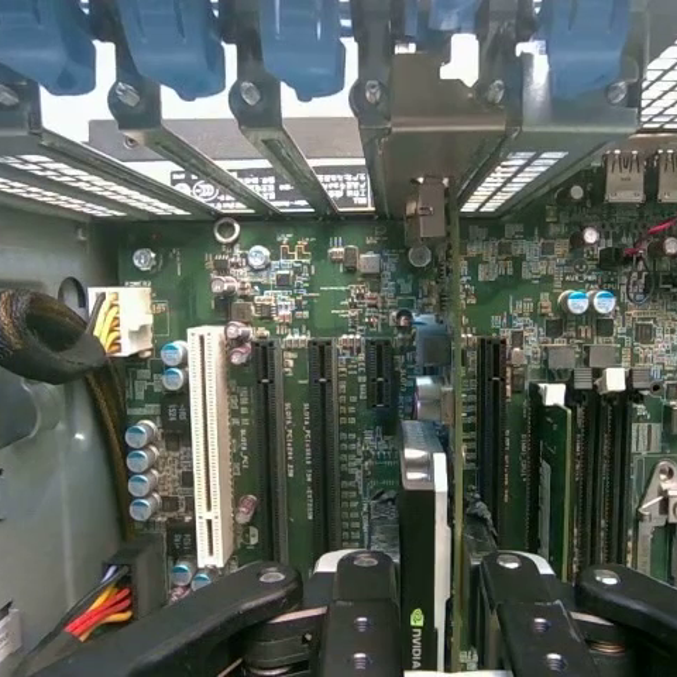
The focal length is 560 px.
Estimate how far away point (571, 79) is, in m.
0.086
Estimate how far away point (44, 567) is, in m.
0.170
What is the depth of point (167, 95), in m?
0.092
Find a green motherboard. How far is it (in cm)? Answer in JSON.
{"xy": [327, 281], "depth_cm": 20.3}
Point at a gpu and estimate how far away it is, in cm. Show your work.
Pixel: (425, 494)
Edge pixels: (399, 545), (450, 544)
Span in the image = sqrt((450 - 399)^2 + (545 - 544)^2) = 51 px
True span: about 1.2 cm
Distance = focal length * true span / span in the image = 560 * 1.2 / 51 = 13.2 cm
